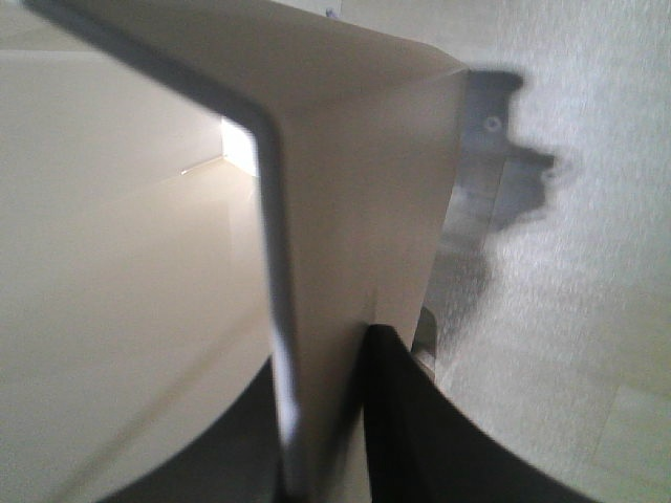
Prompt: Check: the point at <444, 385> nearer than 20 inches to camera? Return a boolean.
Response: False

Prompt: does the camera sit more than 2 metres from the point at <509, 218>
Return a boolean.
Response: False

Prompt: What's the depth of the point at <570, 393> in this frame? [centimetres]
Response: 67.0 centimetres.

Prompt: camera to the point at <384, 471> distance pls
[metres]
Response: 0.087 metres.

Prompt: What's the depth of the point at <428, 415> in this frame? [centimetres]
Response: 8.0 centimetres.

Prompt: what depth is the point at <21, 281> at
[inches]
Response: 12.7 inches.

